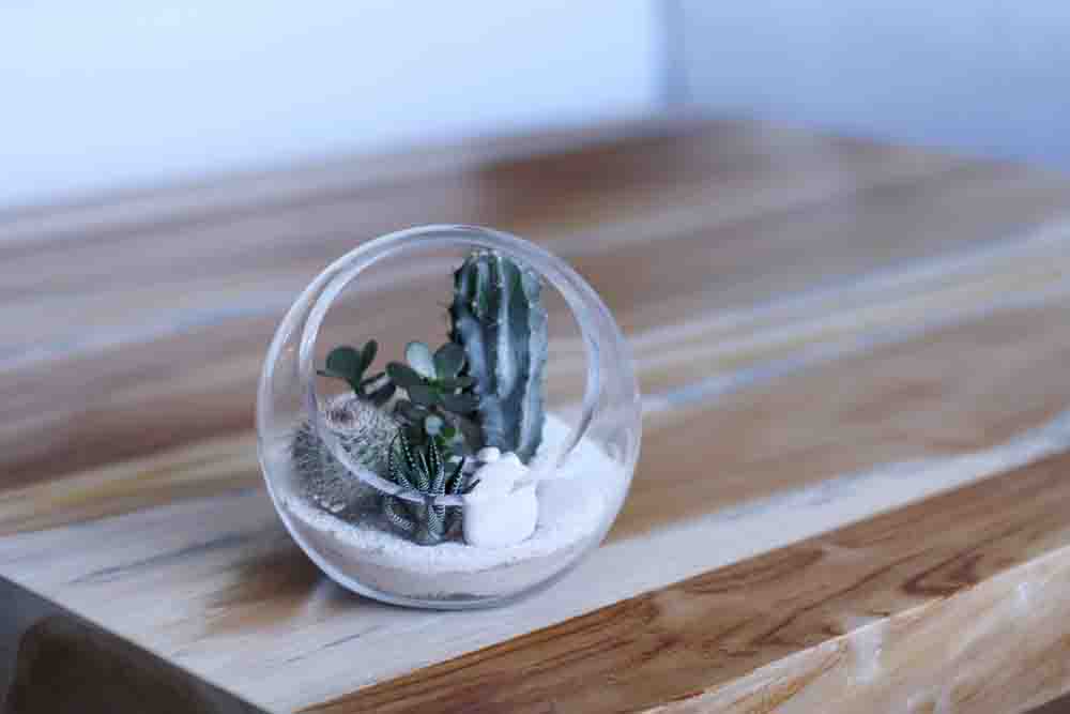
Looking through the camera, the glass orb terrarium is about 92.6 centimetres away.
The glass orb terrarium is roughly 15.0 centimetres across.
From the image, the width of the tall columnar cactus is estimated at 3.2 centimetres.
The estimate for the length of the tall columnar cactus is 8.1 centimetres.
